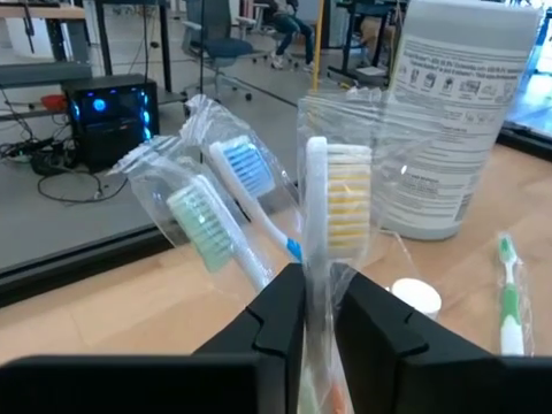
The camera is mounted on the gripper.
Centering the claw on the toothbrush at (238,161) means moving it 2.6 cm to the left and 2.5 cm up.
Moving straight along its axis, the tool tip reaches the level of the toothbrush at (238,161) after 4.0 cm.
